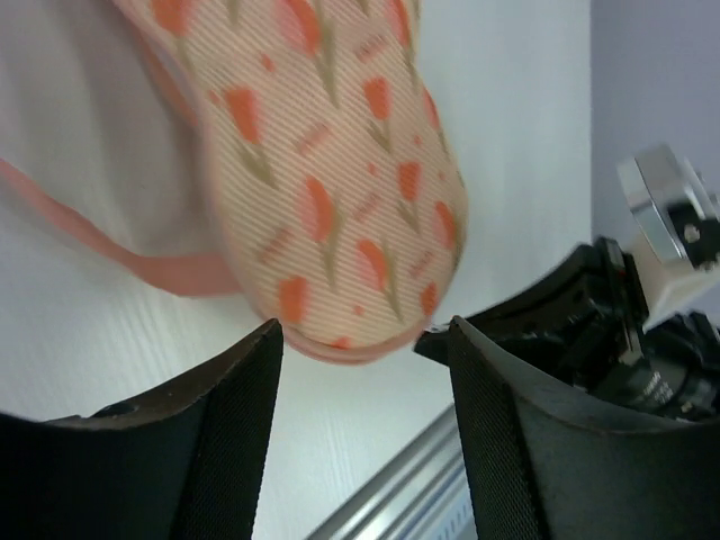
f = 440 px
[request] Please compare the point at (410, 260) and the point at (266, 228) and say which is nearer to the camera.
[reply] The point at (266, 228) is closer to the camera.
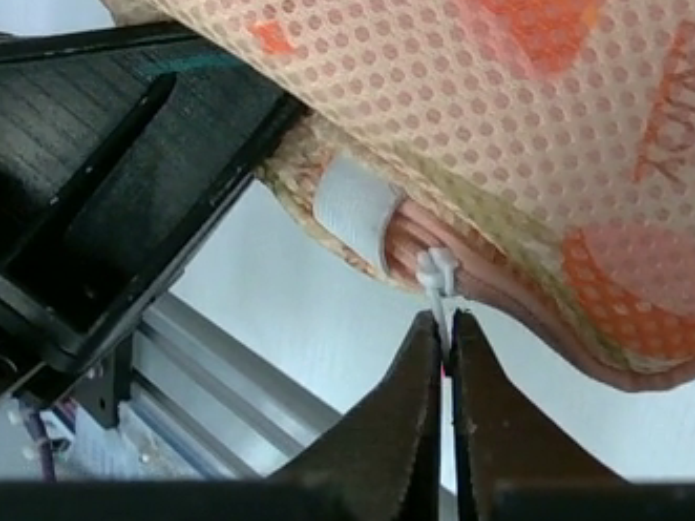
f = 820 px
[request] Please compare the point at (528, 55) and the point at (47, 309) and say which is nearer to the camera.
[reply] The point at (528, 55) is closer to the camera.
